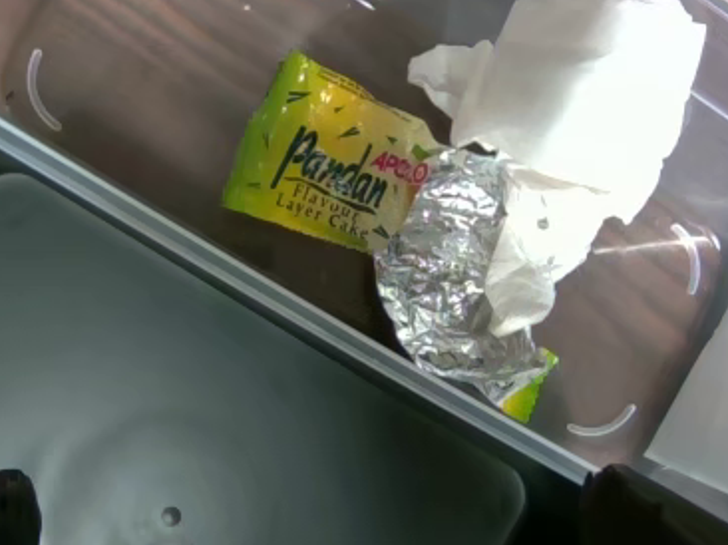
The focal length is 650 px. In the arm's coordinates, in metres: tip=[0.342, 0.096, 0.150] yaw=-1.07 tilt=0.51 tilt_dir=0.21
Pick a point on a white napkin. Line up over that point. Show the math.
White napkin: at (567, 100)
Where the gripper would land: (247, 373)
Offset right in the image ~ 0.096 m
Offset up in the image ~ 0.091 m
Image right, in the arm's axes = (cos(yaw), sin(yaw)) = (cos(-1.07), sin(-1.07)) = (0.480, -0.877)
Image up, in the arm's axes = (-sin(yaw), cos(yaw)) = (0.877, 0.480)
Move = offset right * image right + offset up * image up = 0.096 * (0.480, -0.877) + 0.091 * (0.877, 0.480) = (0.126, -0.041) m
Target = tip + move = (0.342, 0.096) + (0.126, -0.041) = (0.468, 0.055) m
Distance to move = sqrt(0.126**2 + (-0.041)**2) = 0.133 m
Lined up before the move (within 0.02 m)? 0.133 >= 0.02, so no
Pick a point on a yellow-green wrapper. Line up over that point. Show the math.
Yellow-green wrapper: at (329, 176)
Where the gripper would land: (247, 373)
Offset right in the image ~ 0.026 m
Offset up in the image ~ 0.071 m
Image right, in the arm's axes = (cos(yaw), sin(yaw)) = (cos(-1.07), sin(-1.07)) = (0.480, -0.877)
Image up, in the arm's axes = (-sin(yaw), cos(yaw)) = (0.877, 0.480)
Move = offset right * image right + offset up * image up = 0.026 * (0.480, -0.877) + 0.071 * (0.877, 0.480) = (0.075, 0.011) m
Target = tip + move = (0.342, 0.096) + (0.075, 0.011) = (0.417, 0.107) m
Distance to move = sqrt(0.075**2 + 0.011**2) = 0.076 m
Lined up before the move (within 0.02 m)? 0.076 >= 0.02, so no
